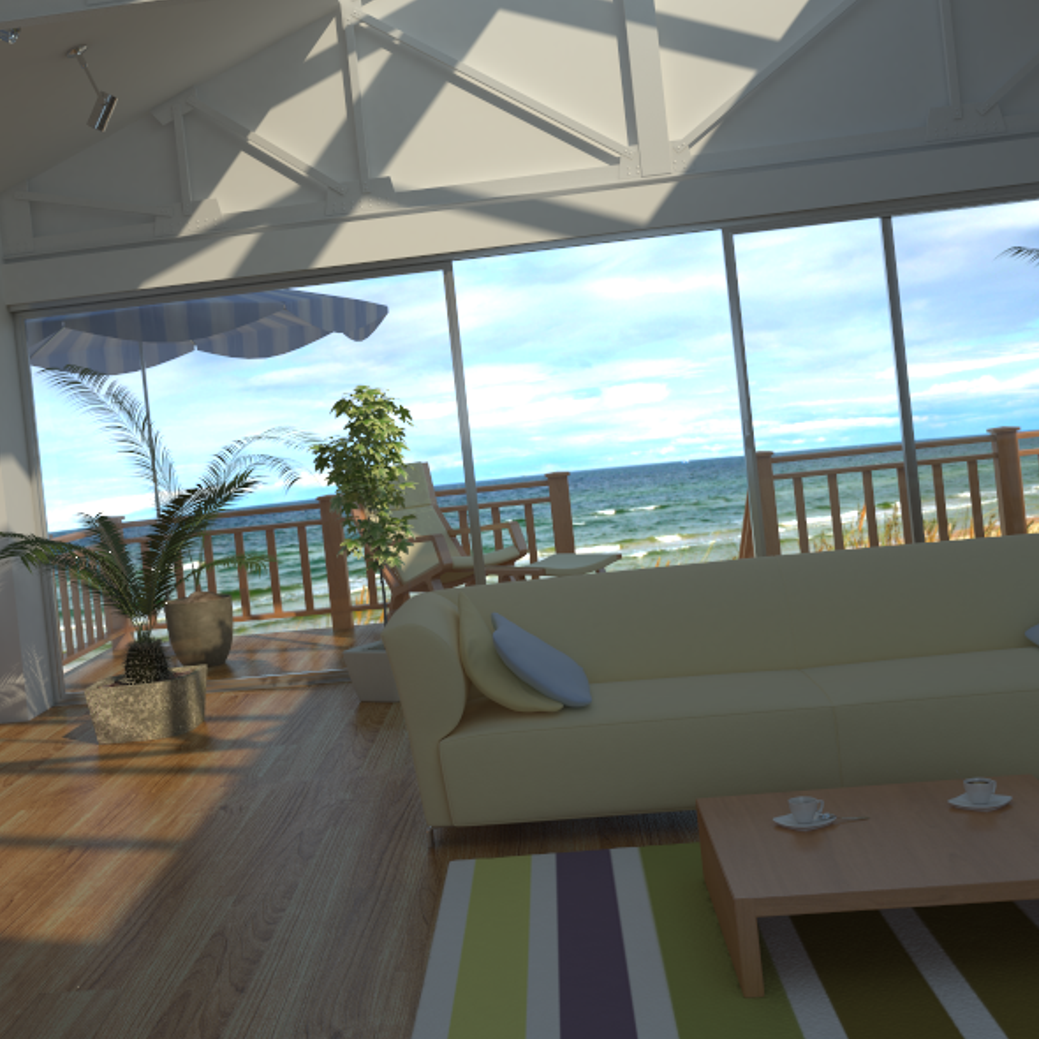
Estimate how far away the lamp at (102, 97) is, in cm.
641.2
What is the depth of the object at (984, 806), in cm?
355.2
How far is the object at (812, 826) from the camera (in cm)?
354.9
